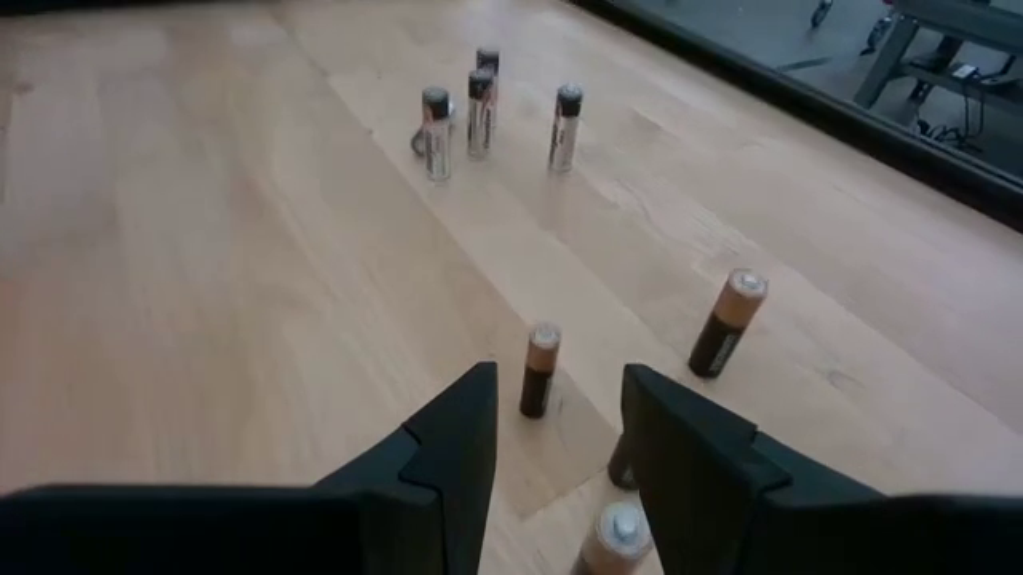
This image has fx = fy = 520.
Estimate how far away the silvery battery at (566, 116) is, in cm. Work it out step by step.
Real span ≈ 4.7 cm
Edges: (558, 169), (571, 86)
Apparent span = √((571 − 558)² + (169 − 86)²) = 84 px
Distance from the camera = focal length × real span ÷ apparent span = 520 × 4.7 ÷ 84 = 29.1 cm
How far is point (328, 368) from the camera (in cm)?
19.6
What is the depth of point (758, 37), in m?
2.814
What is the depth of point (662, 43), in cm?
46.2
